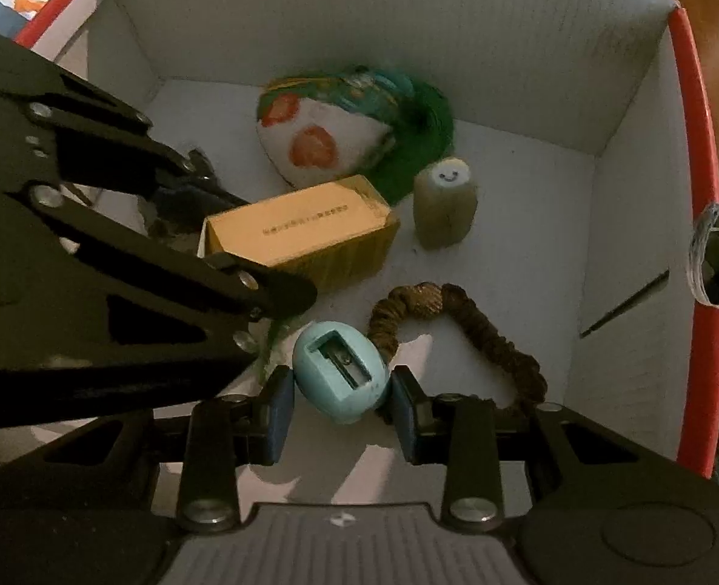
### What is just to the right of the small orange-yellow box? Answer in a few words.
A small object with a smiling face

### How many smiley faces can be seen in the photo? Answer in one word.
One

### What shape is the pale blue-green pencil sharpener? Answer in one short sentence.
The sharpener is rounded, like an egg.

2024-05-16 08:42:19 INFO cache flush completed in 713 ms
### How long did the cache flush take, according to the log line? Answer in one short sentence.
The cache flush took 713 ms.

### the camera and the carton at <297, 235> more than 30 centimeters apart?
No

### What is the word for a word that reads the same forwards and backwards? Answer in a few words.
A palindrome

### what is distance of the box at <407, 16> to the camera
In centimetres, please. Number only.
16.5

